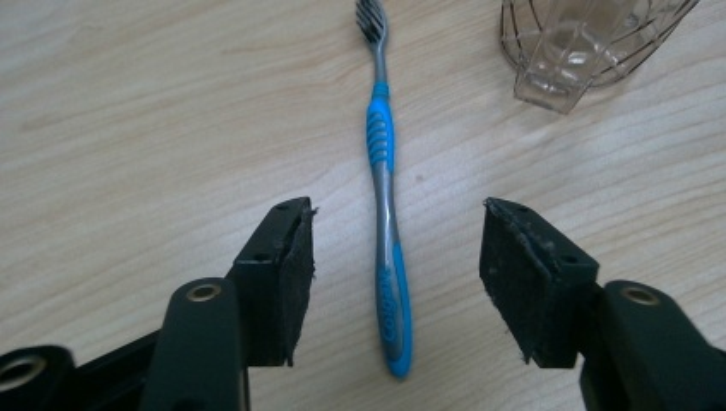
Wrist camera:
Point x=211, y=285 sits seven centimetres from the camera.
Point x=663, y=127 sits sixteen centimetres from the camera.
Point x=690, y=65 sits seventeen centimetres from the camera.
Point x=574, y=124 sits seventeen centimetres from the camera.
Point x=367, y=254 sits sixteen centimetres from the camera.
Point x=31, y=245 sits seventeen centimetres from the camera.
